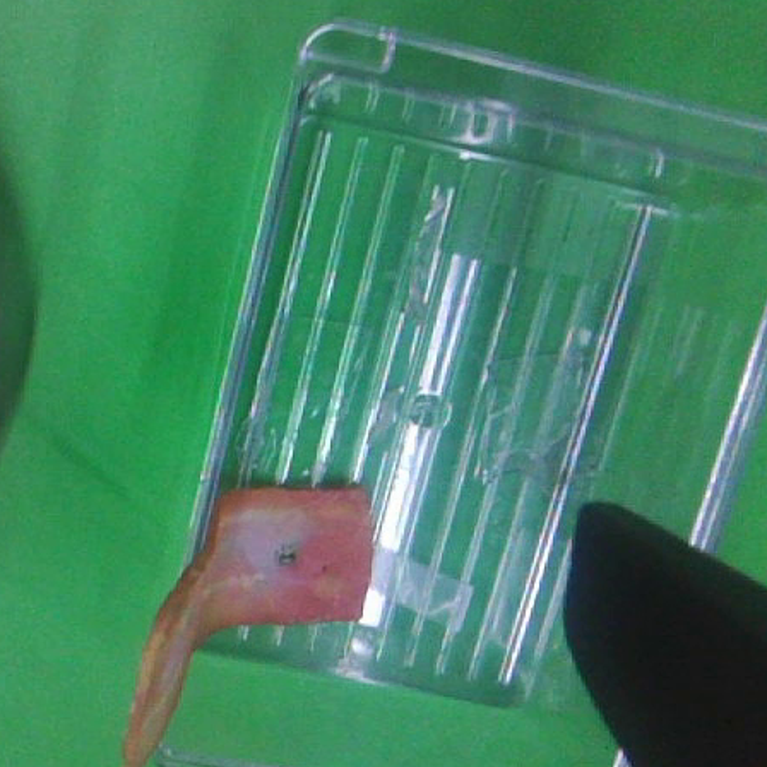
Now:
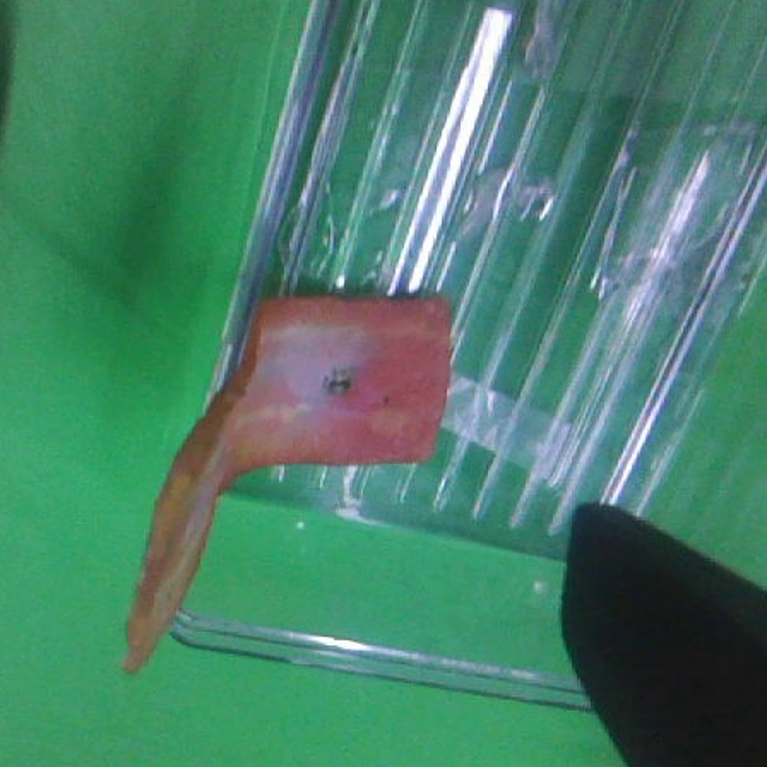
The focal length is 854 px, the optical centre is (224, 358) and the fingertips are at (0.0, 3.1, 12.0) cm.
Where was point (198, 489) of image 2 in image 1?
[173, 641]
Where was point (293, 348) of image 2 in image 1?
[249, 529]
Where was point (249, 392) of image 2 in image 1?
[213, 565]
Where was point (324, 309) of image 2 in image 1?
[271, 497]
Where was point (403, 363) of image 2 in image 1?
[336, 539]
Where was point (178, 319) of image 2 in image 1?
[161, 509]
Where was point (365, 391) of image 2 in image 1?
[307, 562]
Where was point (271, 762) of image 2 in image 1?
out of view
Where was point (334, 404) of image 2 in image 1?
[284, 574]
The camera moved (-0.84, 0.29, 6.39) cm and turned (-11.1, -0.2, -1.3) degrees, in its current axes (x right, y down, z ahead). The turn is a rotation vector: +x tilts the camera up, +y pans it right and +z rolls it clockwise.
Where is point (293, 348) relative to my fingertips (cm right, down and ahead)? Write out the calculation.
In image 1: (249, 529)
Lens distortion: small
With the camera's turn undone = (249, 529) rotated by (11.1, 0.2, 1.3) degrees = (250, 362)
Disparity in x = 250 − 293 = -43 px
Pixels from centre = 250 − 224 = 26 px
Depth = (focal length × move right − pixels from centre × move ahead) ÷ disparity = (854 × (-0.84) − 26 × 6.39) ÷ (-43) = (-717.36 − 166.14) ÷ (-43) = -883.5 ÷ (-43) = 20.5 cm
Right of the camera = (x − centre x) × depth ÷ focal length = (293 − 224) × 20.5 ÷ 854 = 1.7 cm
Down from the camera = (y − centre y) × depth ÷ focal length = (348 − 358) × 20.5 ÷ 854 = -0.2 cm
From the fingertips = (right, down, depth) − fingertips = (1.7, -0.2, 20.5) − (0.0, 3.1, 12.0) = (1.7, -3.3, 8.5) cm
Is that point where the fingertips would close? no
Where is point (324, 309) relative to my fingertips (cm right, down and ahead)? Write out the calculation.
In image 1: (271, 497)
Lens distortion: small
With the camera's turn undone = (271, 497) rotated by (11.1, 0.2, 1.3) degrees = (272, 331)
Disparity in x = 272 − 324 = -52 px
Pixels from centre = 272 − 224 = 48 px
Depth = (focal length × move right − pixels from centre × move ahead) ÷ disparity = (854 × (-0.84) − 48 × 6.39) ÷ (-52) = (-717.36 − 306.72) ÷ (-52) = -1024.08 ÷ (-52) = 19.7 cm
Right of the camera = (x − centre x) × depth ÷ focal length = (324 − 224) × 19.7 ÷ 854 = 2.3 cm
Down from the camera = (y − centre y) × depth ÷ focal length = (309 − 358) × 19.7 ÷ 854 = -1.1 cm
From the fingertips = (right, down, depth) − fingertips = (2.3, -1.1, 19.7) − (0.0, 3.1, 12.0) = (2.3, -4.2, 7.7) cm
Is that point where the fingertips would close? no
